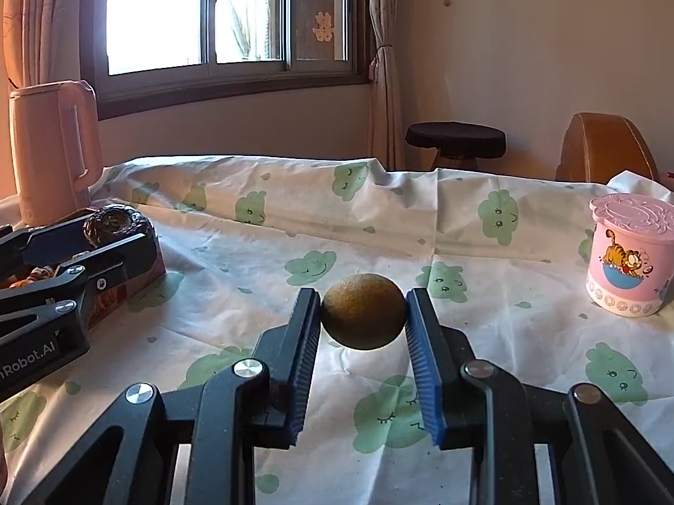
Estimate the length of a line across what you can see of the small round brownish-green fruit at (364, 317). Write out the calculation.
True span ≈ 2.5 cm
Endpoints: (364, 273), (364, 350)
Span in pixels = 350 - 273 = 77 px
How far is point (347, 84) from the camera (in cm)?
219.2
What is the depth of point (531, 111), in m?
2.152
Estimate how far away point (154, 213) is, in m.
0.431
